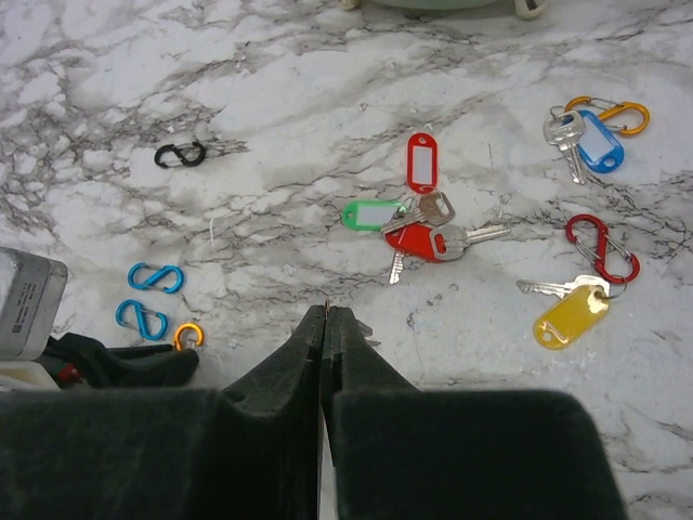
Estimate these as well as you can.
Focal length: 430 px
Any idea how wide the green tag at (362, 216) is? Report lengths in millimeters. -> Somewhere near 22 millimeters.
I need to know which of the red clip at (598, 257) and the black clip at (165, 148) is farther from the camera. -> I think the black clip.
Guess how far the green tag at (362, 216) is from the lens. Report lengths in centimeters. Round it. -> I'd say 31 centimeters.
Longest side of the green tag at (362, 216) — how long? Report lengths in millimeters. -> It comes to about 38 millimeters.
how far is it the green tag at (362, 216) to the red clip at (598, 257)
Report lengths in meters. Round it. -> approx 0.16 meters
